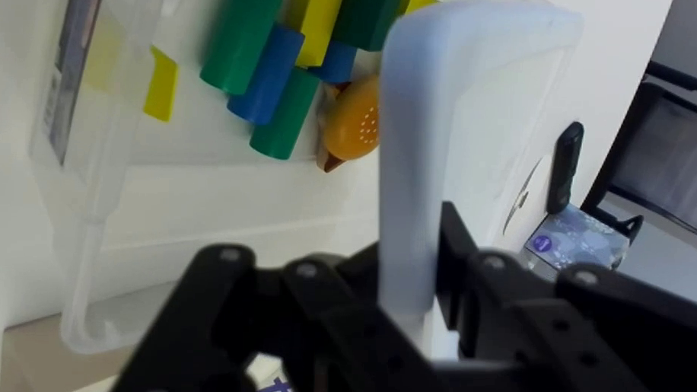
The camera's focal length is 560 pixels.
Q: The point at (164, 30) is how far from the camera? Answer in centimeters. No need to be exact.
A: 30 centimeters from the camera.
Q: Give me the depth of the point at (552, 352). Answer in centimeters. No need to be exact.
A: The depth is 9 centimeters.
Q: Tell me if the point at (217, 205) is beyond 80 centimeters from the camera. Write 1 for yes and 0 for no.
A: 0
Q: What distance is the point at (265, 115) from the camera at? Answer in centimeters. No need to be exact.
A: Around 36 centimeters.
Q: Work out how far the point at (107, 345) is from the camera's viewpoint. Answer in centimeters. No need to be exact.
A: The camera is 34 centimeters from the point at (107, 345).
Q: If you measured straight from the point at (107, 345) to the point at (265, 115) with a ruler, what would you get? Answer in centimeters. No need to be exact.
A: Just about 17 centimeters.
